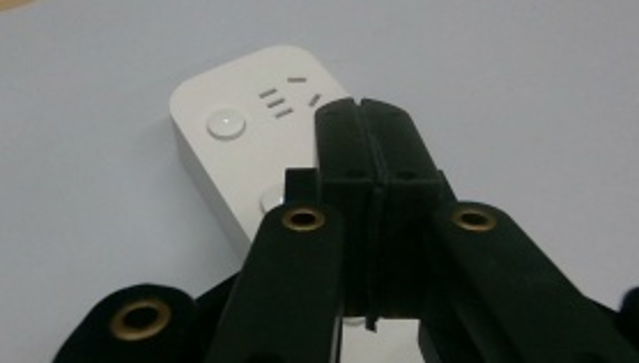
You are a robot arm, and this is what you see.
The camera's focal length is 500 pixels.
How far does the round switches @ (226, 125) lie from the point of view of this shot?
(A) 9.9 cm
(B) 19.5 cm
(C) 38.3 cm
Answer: B
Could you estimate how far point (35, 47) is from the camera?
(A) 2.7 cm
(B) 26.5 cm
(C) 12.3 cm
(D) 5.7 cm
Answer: B
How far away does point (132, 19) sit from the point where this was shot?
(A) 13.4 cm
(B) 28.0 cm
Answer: B
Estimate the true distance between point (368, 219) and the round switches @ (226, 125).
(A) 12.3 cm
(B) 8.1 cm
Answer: A
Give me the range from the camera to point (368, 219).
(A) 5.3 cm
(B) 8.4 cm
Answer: B
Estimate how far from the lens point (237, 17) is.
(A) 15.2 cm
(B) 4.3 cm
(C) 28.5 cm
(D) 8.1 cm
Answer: C
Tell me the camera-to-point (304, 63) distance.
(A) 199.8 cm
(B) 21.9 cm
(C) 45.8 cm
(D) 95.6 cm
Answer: B
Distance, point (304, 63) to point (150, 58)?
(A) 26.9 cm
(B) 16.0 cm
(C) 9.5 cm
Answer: C
